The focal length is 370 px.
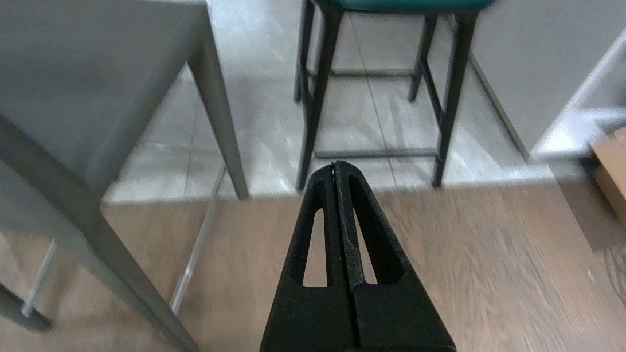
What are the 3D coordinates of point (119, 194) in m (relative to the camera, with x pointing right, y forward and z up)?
(-0.555, 1.044, -0.054)

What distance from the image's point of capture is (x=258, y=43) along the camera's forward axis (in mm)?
1488

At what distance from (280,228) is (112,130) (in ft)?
2.039

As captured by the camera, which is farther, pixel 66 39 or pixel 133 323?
pixel 133 323

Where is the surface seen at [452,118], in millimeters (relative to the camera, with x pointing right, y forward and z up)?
(331, 891, 137)

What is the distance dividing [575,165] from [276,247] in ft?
3.108

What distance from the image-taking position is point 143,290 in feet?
1.700

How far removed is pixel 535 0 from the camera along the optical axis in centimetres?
98.5

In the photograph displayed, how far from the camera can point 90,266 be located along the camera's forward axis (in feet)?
1.394

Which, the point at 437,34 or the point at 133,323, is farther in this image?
the point at 437,34

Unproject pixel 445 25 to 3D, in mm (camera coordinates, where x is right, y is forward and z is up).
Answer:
(564, 1604, 641)

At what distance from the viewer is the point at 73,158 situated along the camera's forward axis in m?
0.391

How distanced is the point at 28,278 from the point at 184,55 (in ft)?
2.473

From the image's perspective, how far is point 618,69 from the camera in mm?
1206

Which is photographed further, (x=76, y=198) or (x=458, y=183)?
(x=458, y=183)

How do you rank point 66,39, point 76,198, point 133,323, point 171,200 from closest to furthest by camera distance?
point 76,198 < point 66,39 < point 133,323 < point 171,200

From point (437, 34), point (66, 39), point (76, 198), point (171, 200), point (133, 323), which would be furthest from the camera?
point (437, 34)

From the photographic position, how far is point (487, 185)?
1092 mm

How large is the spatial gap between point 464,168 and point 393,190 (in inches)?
9.46

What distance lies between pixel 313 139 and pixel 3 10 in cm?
61.7

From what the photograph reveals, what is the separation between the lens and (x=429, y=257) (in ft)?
3.118

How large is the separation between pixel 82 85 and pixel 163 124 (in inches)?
30.93

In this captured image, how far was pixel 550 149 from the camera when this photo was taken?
1.026 m
